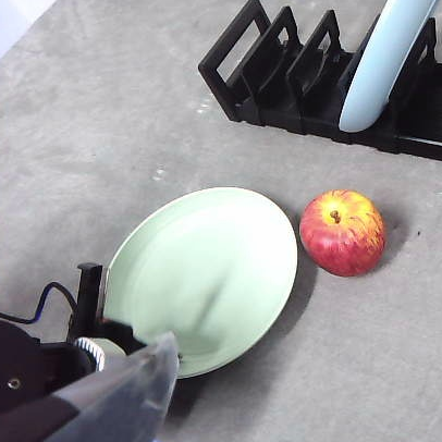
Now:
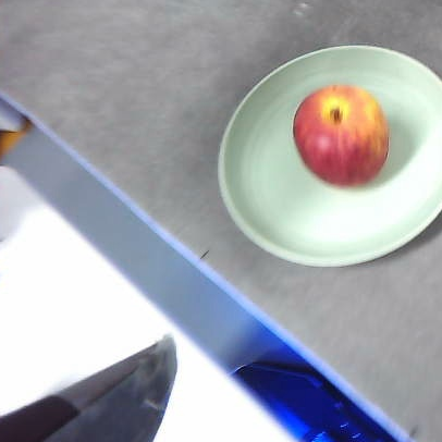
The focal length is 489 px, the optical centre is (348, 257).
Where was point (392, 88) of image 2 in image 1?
[237, 216]
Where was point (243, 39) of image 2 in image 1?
[114, 209]
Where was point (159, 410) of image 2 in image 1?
on the gripper
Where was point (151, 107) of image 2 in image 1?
[42, 284]
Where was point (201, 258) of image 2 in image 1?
hidden
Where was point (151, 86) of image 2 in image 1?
[41, 267]
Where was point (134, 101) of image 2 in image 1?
[27, 284]
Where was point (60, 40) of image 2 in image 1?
out of view
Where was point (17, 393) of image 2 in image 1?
out of view
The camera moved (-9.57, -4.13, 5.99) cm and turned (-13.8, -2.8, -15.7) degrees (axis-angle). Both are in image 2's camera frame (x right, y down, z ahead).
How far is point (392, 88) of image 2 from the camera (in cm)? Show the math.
In image 1: (237, 216)
Lens distortion: small
Corrected for the turn = (237, 216) rotated by (13.8, 2.8, 15.7) degrees = (289, 68)
Parallax in x = 289 - 392 = -103 px
Pixels from centre = 289 - 348 = -59 px
Depth = (focal length × move right - pixels from centre × move ahead) / parallax = (489 × (-9.57) - (-59) × 5.99) / (-103) = (-4679.73 - (-353.41)) / (-103) = -4326.32 / (-103) = 42.0 cm
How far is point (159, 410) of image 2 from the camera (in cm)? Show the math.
In image 1: it moves with the camera, so can't triangulate
Depth ≈ 11.8 cm
